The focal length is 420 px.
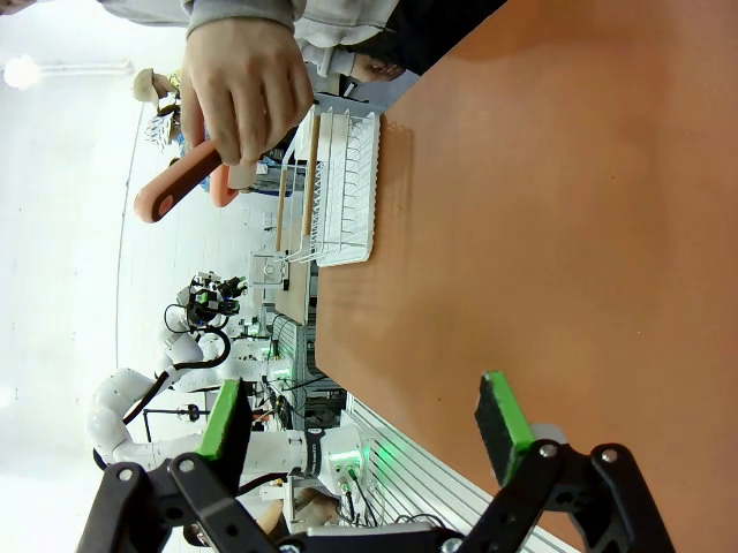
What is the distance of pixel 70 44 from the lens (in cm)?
335.3

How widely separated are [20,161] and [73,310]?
1941 millimetres

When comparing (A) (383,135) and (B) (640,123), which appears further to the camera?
(A) (383,135)

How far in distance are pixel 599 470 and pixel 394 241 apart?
0.65 metres

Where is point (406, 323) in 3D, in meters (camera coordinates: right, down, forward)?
(0.059, 0.063, 0.667)

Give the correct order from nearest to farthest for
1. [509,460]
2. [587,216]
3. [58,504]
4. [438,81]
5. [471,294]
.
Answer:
1. [509,460]
2. [587,216]
3. [471,294]
4. [438,81]
5. [58,504]

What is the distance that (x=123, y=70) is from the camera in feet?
13.13

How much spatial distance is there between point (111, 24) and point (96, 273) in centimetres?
284.2

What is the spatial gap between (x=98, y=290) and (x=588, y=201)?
4928 millimetres

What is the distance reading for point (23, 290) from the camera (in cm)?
360.3

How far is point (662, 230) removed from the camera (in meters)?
0.26

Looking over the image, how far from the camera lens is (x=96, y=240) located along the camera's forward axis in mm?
4010

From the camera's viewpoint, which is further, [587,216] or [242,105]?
[587,216]

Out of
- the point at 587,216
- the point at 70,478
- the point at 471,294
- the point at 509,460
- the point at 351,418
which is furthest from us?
the point at 70,478

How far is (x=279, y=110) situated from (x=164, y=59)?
5.17m

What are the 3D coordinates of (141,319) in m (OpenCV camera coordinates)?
(-2.604, 0.409, 4.282)

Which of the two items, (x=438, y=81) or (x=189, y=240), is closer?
(x=438, y=81)

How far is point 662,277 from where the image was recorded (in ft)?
0.84

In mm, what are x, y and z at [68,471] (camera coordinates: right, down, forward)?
(-3545, 2215, 3647)

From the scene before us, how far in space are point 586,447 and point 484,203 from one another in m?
0.30

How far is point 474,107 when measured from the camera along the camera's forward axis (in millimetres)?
506

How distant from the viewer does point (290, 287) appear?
99.60 inches

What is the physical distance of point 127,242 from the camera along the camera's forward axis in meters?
4.18
